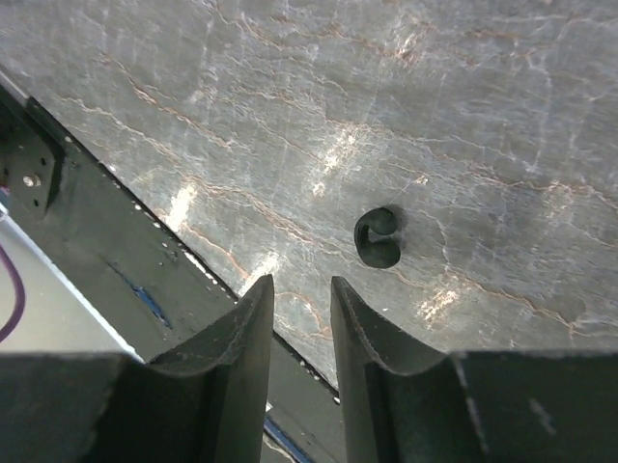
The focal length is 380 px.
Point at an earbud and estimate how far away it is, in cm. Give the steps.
Location: (380, 255)
Edge pixels: (373, 209), (379, 268)
Size in the image = sqrt((379 - 373)^2 + (268 - 209)^2) = 59 px
Physical size: about 2.7 cm
Distance = focal length * physical size / size in the image = 380 * 2.7 / 59 = 17.4 cm
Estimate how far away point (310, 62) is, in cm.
16.9
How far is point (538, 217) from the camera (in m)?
0.144
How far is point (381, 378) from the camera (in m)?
0.051
